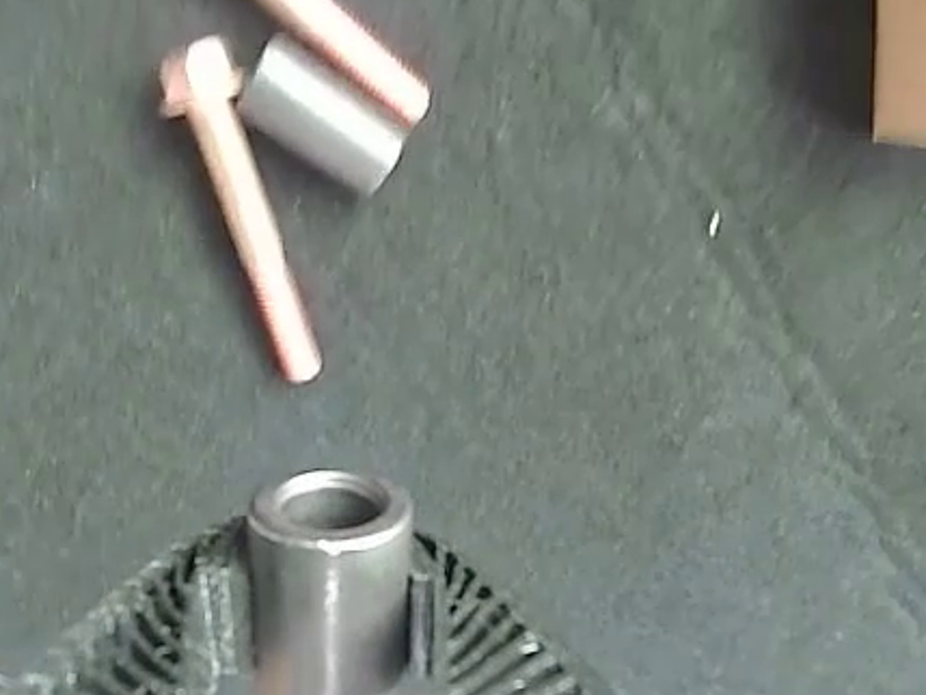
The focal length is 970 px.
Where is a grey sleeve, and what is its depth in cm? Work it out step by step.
Location: (329, 642)
Edges: (253, 632), (409, 632)
Size in the image = 409 - 253 = 156 px
True size: about 2.0 cm
Distance = focal length * true size / size in the image = 970 * 2.0 / 156 = 12.4 cm
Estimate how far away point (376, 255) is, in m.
0.231
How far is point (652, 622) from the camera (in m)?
0.266
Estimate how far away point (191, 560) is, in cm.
12.4
